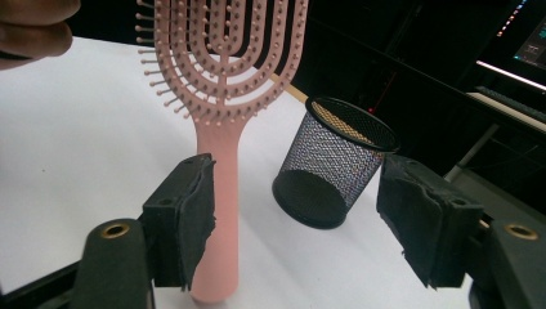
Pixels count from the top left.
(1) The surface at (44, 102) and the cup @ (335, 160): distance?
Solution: 284 mm
